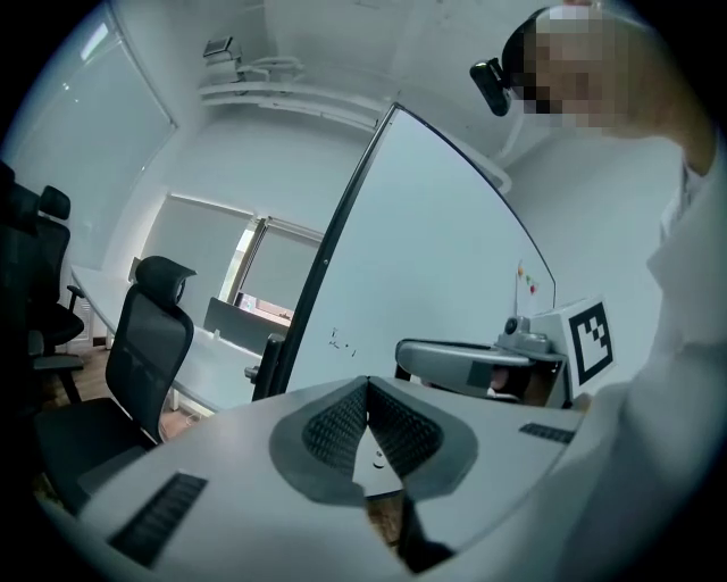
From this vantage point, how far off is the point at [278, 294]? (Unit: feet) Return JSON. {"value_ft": 4}
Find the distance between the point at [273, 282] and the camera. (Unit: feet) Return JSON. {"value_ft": 4}
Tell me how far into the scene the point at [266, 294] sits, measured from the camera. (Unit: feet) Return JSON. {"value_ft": 4}
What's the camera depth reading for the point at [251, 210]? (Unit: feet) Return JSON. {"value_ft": 4}
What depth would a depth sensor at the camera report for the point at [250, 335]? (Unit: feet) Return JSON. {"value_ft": 3}
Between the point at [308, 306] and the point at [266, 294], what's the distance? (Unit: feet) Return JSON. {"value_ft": 4}
